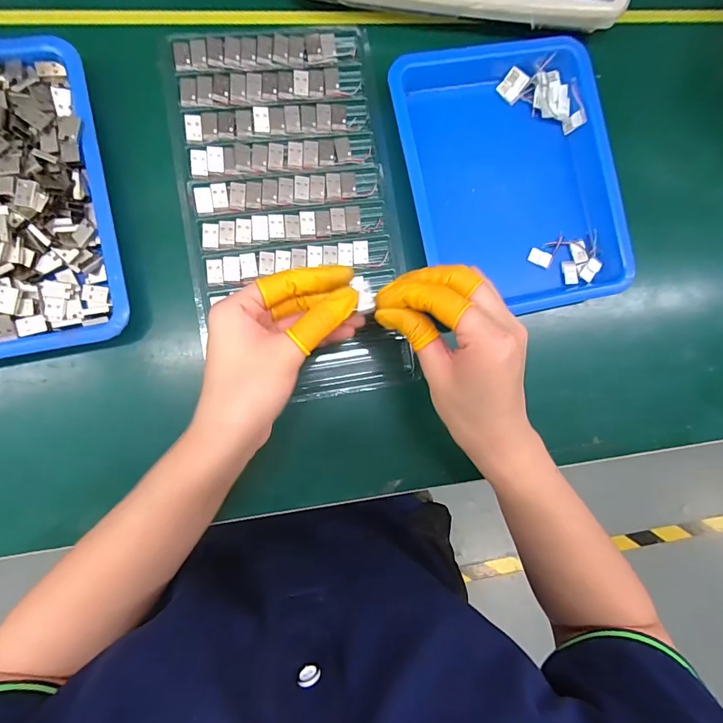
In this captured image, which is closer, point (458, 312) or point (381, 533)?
point (458, 312)

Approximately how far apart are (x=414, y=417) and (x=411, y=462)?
0.037 meters

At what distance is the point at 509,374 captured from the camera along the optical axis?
231 millimetres

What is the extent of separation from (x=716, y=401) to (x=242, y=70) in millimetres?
498

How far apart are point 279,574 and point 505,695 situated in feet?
0.455

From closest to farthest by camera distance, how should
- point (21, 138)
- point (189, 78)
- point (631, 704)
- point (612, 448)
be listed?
1. point (631, 704)
2. point (21, 138)
3. point (189, 78)
4. point (612, 448)

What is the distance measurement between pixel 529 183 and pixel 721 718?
0.386 metres

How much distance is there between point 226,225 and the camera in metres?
0.322

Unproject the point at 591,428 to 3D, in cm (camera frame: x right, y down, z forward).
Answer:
(20.1, 5.8, 36.6)

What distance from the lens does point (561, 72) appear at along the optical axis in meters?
0.354

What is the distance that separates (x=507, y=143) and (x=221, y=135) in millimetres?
240

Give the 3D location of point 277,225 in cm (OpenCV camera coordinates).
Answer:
(-6.6, -10.6, 32.6)

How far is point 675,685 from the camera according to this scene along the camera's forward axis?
0.811 feet

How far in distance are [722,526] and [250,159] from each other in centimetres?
162.1

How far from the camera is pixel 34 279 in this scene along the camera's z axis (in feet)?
0.975

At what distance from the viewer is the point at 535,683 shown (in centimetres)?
22.6

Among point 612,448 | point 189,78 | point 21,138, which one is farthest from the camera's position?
point 612,448

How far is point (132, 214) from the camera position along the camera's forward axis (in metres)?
0.316

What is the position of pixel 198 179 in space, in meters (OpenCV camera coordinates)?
(-0.125, -0.139, 0.320)

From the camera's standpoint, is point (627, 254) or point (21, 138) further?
point (627, 254)

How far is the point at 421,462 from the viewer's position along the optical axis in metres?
0.342

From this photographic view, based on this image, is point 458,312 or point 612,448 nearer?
point 458,312

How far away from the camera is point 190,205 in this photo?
32.1cm
